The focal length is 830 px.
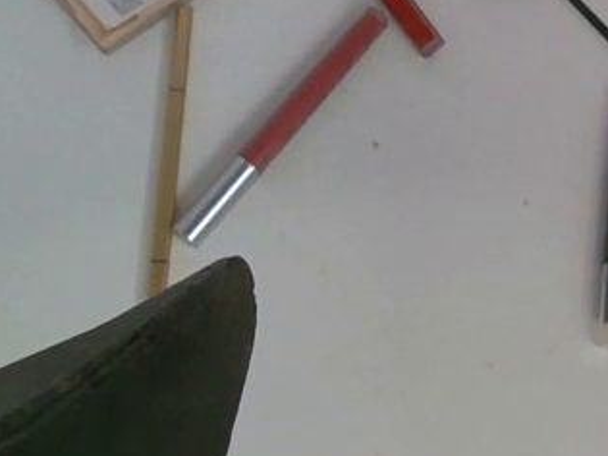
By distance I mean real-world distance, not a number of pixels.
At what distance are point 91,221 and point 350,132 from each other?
110 mm

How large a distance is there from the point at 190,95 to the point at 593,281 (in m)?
0.20

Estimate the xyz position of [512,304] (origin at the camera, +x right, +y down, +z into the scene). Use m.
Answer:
(0.091, 0.034, 0.358)

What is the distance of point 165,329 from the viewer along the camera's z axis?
0.12 meters

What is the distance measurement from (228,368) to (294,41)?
262 millimetres

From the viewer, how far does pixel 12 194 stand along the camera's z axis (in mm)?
360

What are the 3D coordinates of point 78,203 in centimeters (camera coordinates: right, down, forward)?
(-8.7, -1.0, 36.0)

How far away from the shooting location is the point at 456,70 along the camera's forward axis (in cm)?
38.2

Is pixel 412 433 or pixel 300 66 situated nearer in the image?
pixel 412 433

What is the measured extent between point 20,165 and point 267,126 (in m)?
0.10

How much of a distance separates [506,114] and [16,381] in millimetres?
311

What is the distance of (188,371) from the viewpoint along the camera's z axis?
127 millimetres

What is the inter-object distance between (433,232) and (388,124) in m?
0.05

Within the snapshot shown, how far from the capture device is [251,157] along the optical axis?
0.36m

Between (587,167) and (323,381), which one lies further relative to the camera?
(587,167)

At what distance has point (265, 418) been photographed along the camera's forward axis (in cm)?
34.3

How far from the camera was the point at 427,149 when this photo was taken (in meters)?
0.37

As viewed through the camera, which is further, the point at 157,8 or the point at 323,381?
the point at 157,8

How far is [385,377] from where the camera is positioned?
349mm

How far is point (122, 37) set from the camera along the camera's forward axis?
0.37 m

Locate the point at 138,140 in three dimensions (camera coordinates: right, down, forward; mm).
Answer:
(-66, -37, 368)
